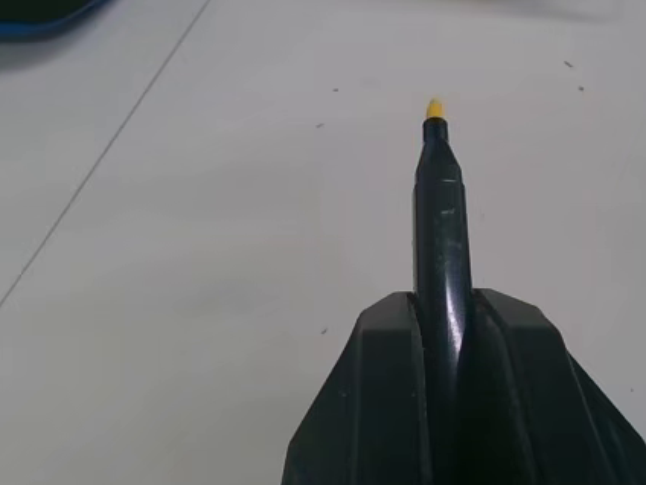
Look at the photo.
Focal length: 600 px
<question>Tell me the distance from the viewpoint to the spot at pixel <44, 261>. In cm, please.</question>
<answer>The camera is 26.9 centimeters from the spot at pixel <44, 261>.</answer>
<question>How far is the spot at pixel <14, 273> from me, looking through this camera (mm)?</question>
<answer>Looks like 268 millimeters.</answer>
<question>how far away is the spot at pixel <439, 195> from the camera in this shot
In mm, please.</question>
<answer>Maybe 99 millimeters.</answer>
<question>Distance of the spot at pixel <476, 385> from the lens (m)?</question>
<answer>It's 0.076 meters away.</answer>
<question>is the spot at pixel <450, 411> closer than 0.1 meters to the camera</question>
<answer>yes</answer>
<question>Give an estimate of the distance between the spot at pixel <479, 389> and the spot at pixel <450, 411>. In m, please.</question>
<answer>~0.005 meters</answer>
